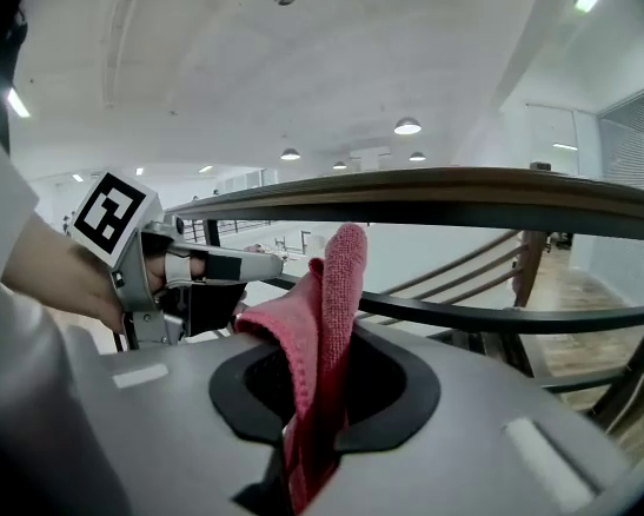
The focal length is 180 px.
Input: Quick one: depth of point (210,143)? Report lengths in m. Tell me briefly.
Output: Approximately 3.51 meters.
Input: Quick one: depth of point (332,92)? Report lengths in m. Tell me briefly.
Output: Approximately 2.90 meters.
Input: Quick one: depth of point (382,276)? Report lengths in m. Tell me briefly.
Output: Approximately 1.76 meters.
